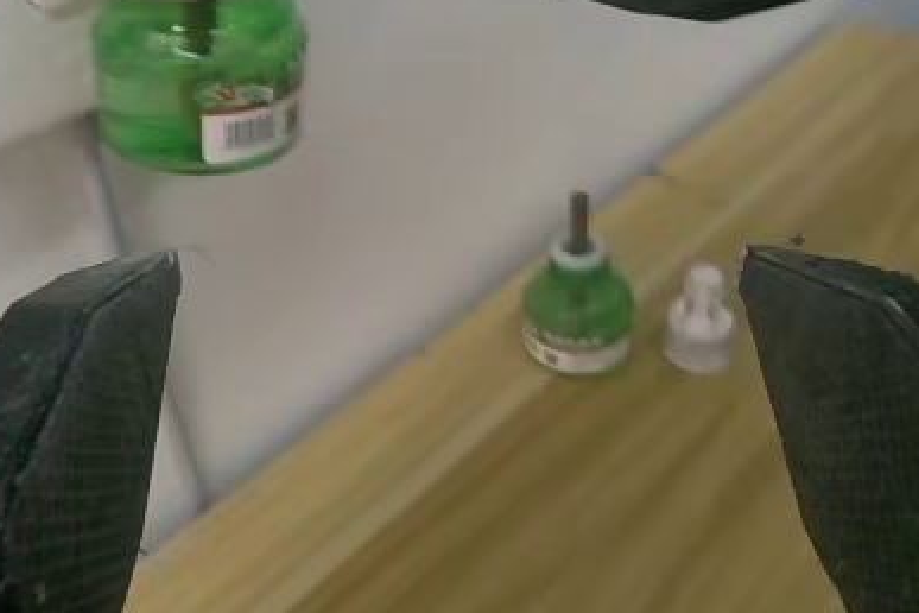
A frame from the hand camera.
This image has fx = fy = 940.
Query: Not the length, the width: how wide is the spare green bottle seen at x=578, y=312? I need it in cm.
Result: 4.1 cm
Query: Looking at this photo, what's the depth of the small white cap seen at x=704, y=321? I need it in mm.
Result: 367 mm
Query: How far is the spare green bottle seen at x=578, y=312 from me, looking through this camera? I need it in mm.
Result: 369 mm
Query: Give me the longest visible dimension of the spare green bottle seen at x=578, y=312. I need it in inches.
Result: 2.9 in
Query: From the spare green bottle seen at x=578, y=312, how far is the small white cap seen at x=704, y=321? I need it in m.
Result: 0.049 m
